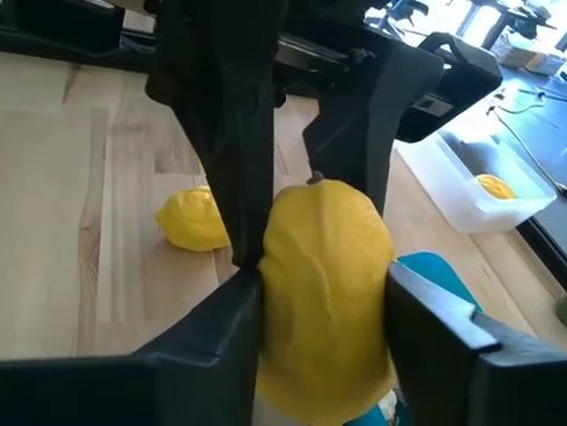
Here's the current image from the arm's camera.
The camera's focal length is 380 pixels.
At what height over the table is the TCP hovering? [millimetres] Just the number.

179

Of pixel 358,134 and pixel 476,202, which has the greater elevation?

pixel 358,134

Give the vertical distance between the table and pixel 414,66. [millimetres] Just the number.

219

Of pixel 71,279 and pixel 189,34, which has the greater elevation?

pixel 189,34

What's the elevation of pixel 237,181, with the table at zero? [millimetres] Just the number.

191

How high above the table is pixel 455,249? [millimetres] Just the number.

0

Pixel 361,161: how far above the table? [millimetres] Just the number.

194

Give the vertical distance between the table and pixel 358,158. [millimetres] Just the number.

194

